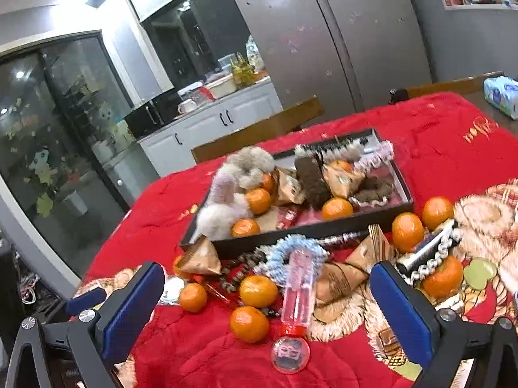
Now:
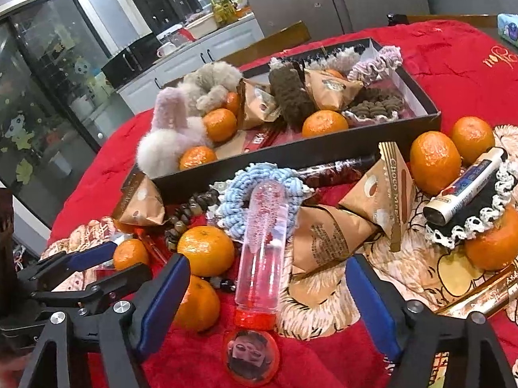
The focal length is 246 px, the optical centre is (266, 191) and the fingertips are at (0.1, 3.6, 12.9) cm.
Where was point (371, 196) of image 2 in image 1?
[364, 257]
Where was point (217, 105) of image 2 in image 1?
[256, 186]
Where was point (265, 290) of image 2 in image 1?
[300, 313]
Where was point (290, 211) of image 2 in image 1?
[314, 266]
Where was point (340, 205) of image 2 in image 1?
[345, 262]
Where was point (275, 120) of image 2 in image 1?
[302, 202]
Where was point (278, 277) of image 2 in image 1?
[308, 306]
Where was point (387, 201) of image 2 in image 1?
[372, 259]
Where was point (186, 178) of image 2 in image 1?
[238, 242]
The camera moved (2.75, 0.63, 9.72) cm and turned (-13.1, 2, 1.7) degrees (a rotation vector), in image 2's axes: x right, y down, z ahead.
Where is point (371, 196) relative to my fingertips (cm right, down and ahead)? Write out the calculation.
In image 1: (364, 257)
Lens distortion: too large to triangulate
Estimated depth ≈ 13.2 cm
Right of the camera ≈ 6.0 cm
Down from the camera ≈ 0.3 cm
From the fingertips = (right, down, depth) − fingertips = (6.0, 0.3, 13.2) − (0.1, 3.6, 12.9) = (5.9, -3.3, 0.3) cm
Is that point where the fingertips would close? no
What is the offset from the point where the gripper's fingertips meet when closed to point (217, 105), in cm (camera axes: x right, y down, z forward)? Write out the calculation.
In image 1: (256, 186)
Lens distortion: too large to triangulate
Estimated depth ≈ 27.0 cm
Right of the camera ≈ -5.8 cm
Down from the camera ≈ -10.0 cm
From the fingertips = (right, down, depth) − fingertips = (-5.8, -10.0, 27.0) − (0.1, 3.6, 12.9) = (-5.9, -13.6, 14.1) cm
Is that point where the fingertips would close? no
